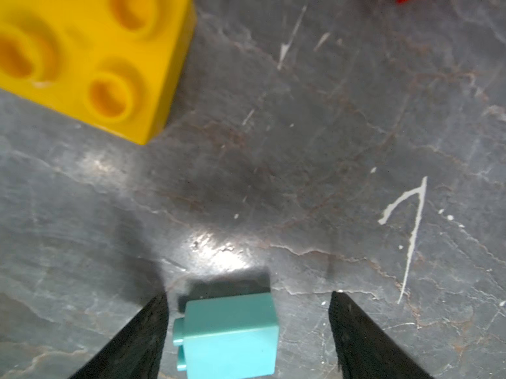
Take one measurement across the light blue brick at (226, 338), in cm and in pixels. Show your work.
True size: about 4.1 cm
Opposite edges: (176, 345), (278, 331)
Size in pixels = sqrt((278 - 176)^2 + (345 - 331)^2) = 103 px
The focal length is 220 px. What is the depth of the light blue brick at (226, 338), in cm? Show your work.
Distance = focal length * true size / size in pixels = 220 * 4.1 / 103 = 8.8 cm
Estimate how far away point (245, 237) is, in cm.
8.9
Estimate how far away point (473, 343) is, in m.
0.15
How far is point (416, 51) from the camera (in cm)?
7.1
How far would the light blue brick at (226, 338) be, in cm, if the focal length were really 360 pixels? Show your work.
Distance = focal length * true size / size in pixels = 360 * 4.1 / 103 = 14.3 cm
